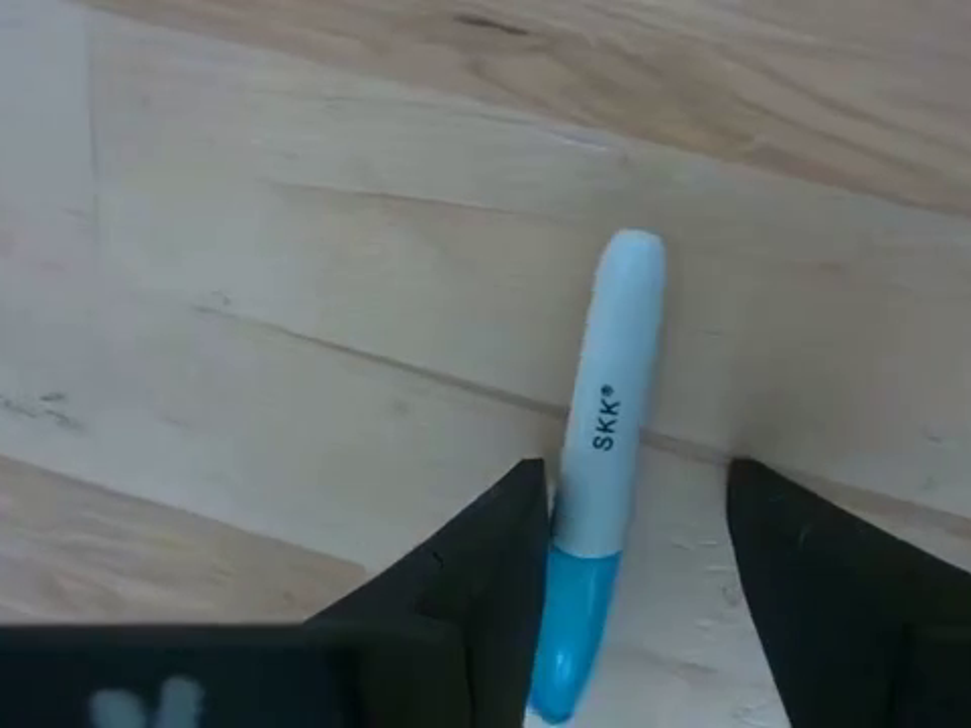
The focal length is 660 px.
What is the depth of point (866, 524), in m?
0.08
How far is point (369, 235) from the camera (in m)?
0.09
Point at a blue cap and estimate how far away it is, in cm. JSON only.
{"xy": [579, 587], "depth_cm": 9.3}
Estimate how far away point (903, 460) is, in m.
0.09
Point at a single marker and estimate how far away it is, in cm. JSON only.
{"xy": [599, 413], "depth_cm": 8.8}
